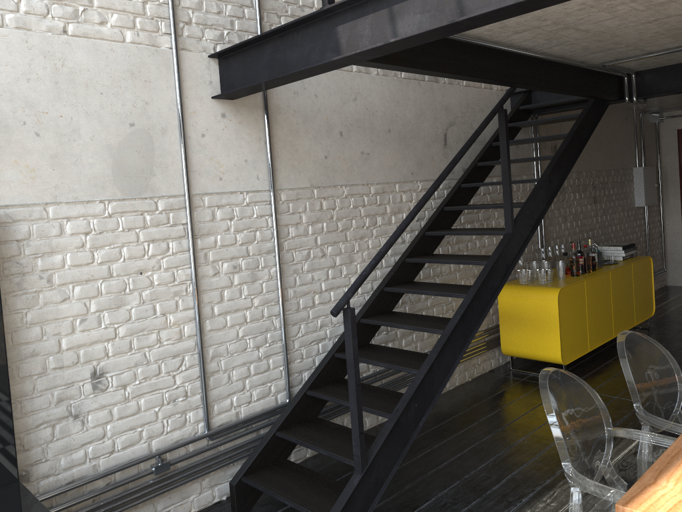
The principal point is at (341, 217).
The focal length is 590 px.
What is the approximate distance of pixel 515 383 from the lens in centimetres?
488

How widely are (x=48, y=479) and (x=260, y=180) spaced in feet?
6.10

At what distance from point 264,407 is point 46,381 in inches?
50.5

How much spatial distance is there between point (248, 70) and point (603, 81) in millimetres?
2895

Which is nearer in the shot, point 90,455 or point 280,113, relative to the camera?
point 90,455

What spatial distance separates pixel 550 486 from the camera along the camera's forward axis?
10.5ft

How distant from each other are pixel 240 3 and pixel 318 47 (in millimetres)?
990

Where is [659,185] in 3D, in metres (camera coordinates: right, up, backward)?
(4.52, 0.45, -8.38)

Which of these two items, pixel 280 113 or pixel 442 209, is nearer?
pixel 280 113

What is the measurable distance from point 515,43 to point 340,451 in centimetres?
249

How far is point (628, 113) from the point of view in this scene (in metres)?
7.64

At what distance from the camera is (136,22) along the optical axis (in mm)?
3031

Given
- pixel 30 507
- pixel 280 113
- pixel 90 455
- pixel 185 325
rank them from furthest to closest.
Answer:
pixel 280 113 → pixel 185 325 → pixel 90 455 → pixel 30 507

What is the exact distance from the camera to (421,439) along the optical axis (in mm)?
3932

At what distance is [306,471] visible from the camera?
3.15m

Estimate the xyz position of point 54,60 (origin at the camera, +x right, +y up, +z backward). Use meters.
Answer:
(-1.33, 0.73, -2.74)

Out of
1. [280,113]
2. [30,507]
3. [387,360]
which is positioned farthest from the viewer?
[280,113]

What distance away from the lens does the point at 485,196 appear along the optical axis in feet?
17.3

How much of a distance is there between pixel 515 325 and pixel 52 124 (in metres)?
3.90

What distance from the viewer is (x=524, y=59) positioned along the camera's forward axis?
3718 millimetres

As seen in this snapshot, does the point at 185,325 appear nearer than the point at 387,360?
Yes

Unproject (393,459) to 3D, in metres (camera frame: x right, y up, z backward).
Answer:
(0.26, -1.21, -2.95)

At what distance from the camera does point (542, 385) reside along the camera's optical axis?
85.4 inches
